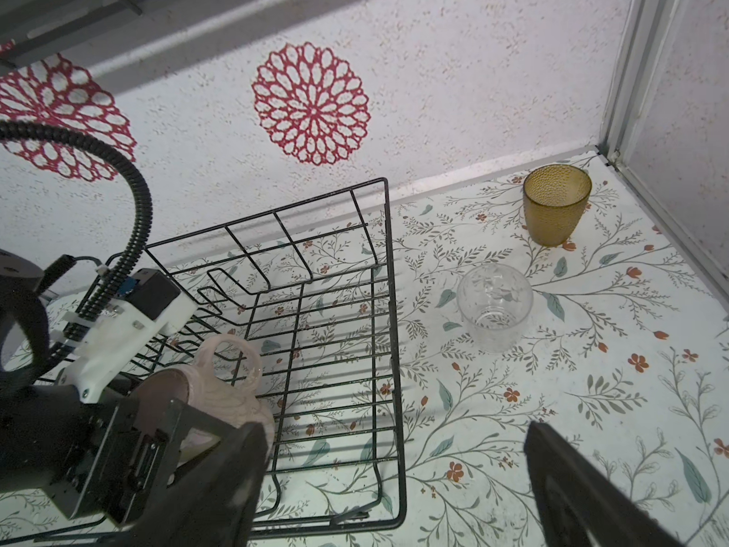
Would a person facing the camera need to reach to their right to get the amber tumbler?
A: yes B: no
B: no
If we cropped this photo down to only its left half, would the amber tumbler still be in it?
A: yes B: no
B: no
